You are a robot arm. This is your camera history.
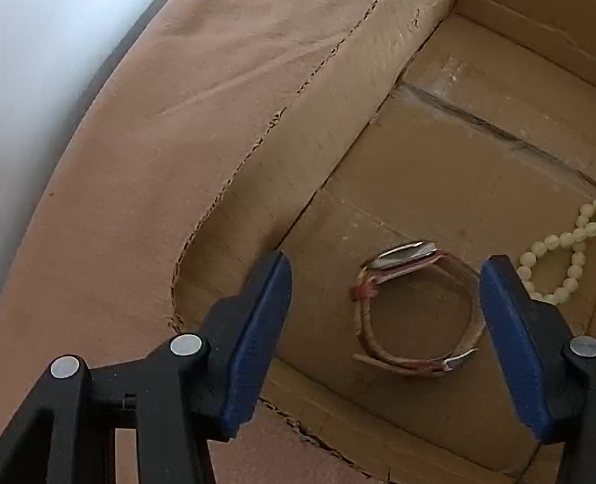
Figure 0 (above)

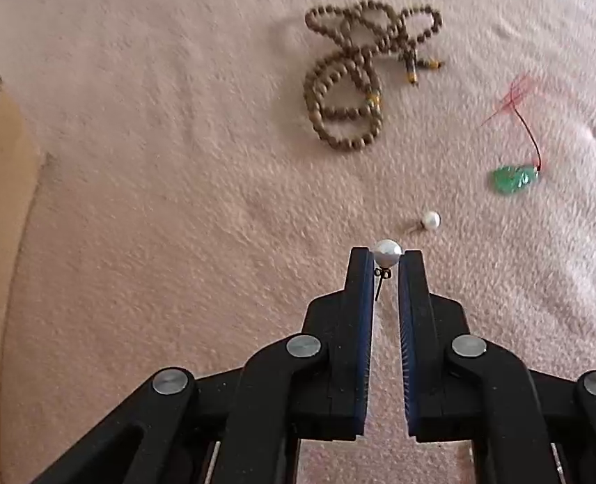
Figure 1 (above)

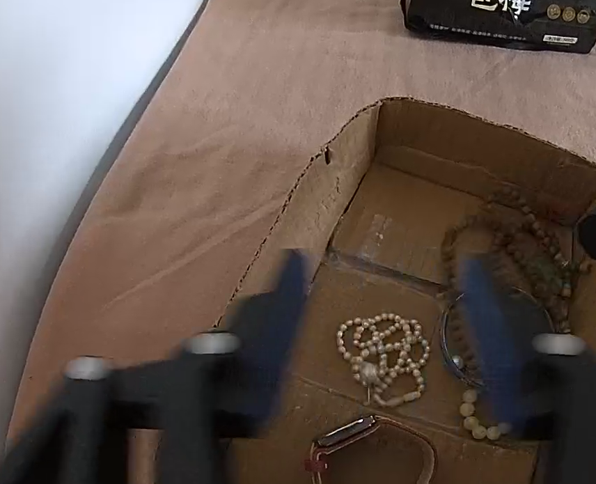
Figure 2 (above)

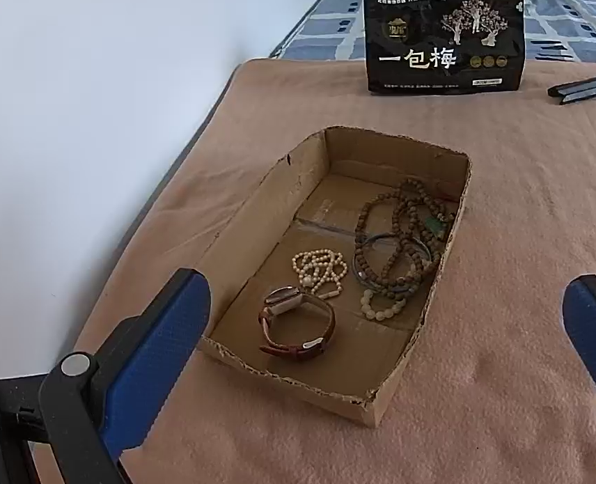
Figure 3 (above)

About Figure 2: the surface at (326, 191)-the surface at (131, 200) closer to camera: The surface at (326, 191).
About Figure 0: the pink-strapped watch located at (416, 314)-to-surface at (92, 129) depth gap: 0.050 m.
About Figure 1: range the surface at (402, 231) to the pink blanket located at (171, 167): 0.125 m.
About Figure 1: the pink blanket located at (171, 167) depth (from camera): 0.222 m.
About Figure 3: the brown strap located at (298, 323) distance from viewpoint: 0.350 m.
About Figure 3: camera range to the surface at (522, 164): 0.439 m.
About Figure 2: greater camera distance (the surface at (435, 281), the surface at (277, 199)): The surface at (277, 199).
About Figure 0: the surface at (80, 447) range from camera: 0.063 m.
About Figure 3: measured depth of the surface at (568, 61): 0.617 m.
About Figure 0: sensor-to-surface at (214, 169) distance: 0.221 m.
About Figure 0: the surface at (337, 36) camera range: 0.248 m.
